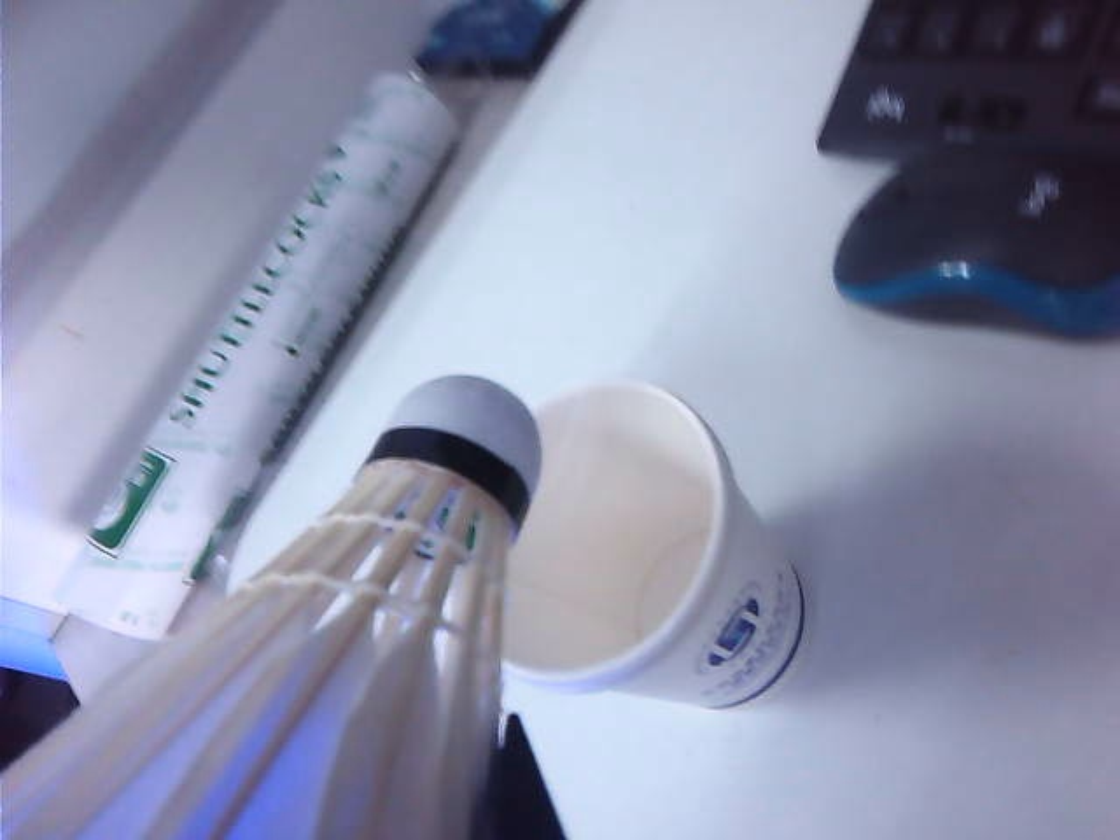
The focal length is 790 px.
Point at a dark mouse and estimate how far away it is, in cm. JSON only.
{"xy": [980, 247], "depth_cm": 22.5}
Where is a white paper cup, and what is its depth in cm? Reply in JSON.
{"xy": [657, 548], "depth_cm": 24.7}
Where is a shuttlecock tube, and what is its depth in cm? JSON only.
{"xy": [280, 333], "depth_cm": 50.8}
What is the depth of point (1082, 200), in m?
0.214
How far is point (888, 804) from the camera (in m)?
0.208
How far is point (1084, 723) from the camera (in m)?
0.193
